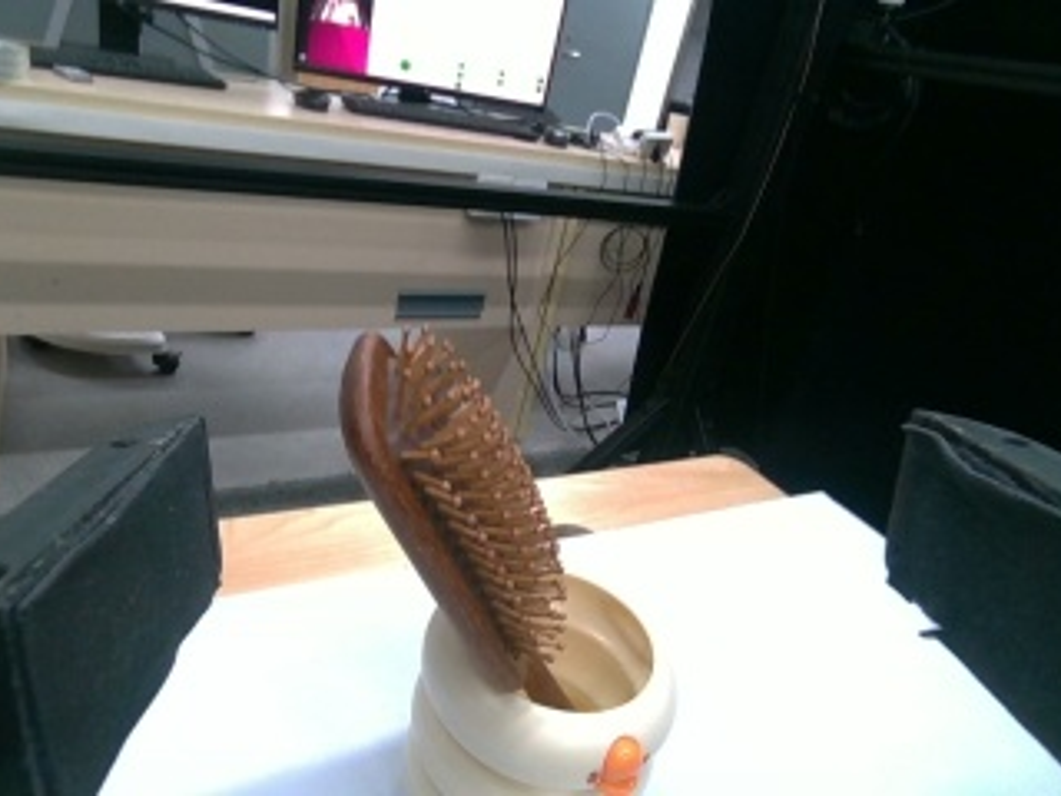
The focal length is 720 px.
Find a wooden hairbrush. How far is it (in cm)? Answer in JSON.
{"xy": [432, 449], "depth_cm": 20.7}
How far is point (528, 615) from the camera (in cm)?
23.1
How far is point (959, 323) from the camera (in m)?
1.25
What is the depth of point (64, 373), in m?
1.75
